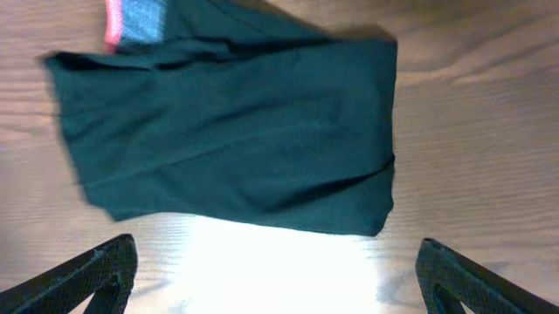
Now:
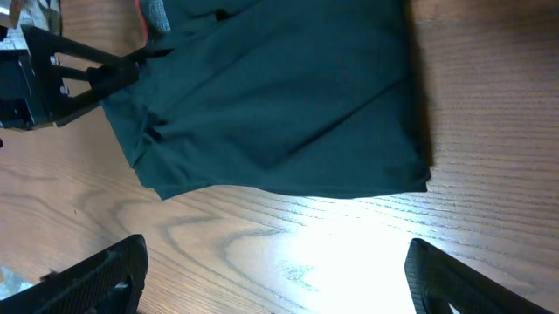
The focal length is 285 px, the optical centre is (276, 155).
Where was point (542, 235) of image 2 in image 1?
[425, 230]
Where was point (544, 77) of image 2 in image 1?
[409, 129]
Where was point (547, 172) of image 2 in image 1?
[421, 190]
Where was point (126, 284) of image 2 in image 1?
on the gripper
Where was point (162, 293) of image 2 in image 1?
out of view
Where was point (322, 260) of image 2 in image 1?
[281, 292]
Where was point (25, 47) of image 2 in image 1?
out of view
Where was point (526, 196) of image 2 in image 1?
[413, 208]
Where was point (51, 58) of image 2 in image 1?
out of view
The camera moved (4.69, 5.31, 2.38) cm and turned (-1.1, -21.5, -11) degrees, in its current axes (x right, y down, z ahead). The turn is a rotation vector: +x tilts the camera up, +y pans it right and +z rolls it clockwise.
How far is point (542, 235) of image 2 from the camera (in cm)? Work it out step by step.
In image 1: (425, 230)
Lens distortion: small
Corrected for the turn = (425, 230) rotated by (1.1, 21.5, 11) degrees = (576, 296)
Shift in y = 296 - 235 = 61 px
Pixels from centre = 296 - 155 = 141 px
Depth = (focal length × move down - pixels from centre × move ahead) / shift = (285 × 5.31 - 141 × 2.38) / 61 = (1513.35 - 335.58) / 61 = 1177.77 / 61 = 19.3 cm
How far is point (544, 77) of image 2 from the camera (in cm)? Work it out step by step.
In image 1: (409, 129)
Lens distortion: small
Corrected for the turn = (409, 129) rotated by (1.1, 21.5, 11) degrees = (581, 161)
Shift in y = 161 - 77 = 84 px
Pixels from centre = 161 - 155 = 6 px
Depth = (focal length × move down - pixels from centre × move ahead) / shift = (285 × 5.31 - 6 × 2.38) / 84 = (1513.35 - 14.28) / 84 = 1499.07 / 84 = 17.8 cm
